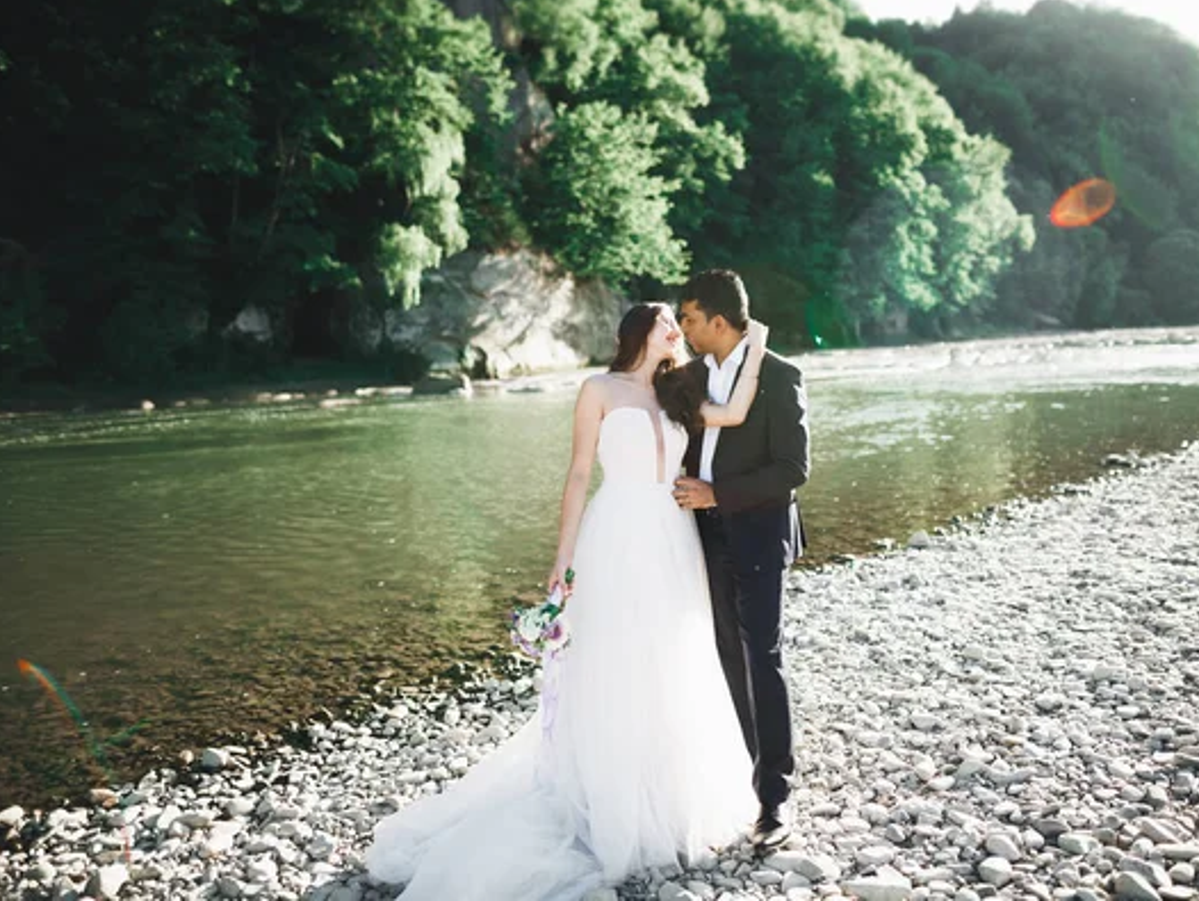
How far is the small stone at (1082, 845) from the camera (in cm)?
386.6
